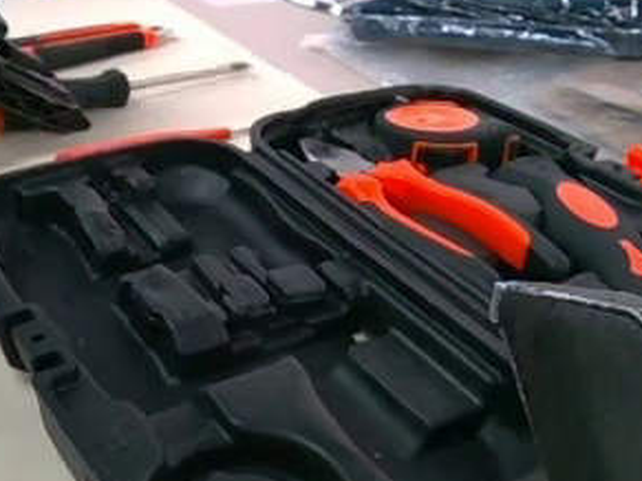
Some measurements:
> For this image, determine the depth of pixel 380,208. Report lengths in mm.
378
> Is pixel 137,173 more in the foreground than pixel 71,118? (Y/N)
Y
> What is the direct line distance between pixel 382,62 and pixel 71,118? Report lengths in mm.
229
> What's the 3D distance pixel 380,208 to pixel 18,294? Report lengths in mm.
154
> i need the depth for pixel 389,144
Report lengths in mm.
440
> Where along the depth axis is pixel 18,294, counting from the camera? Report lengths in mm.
324
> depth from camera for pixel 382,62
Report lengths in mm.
610
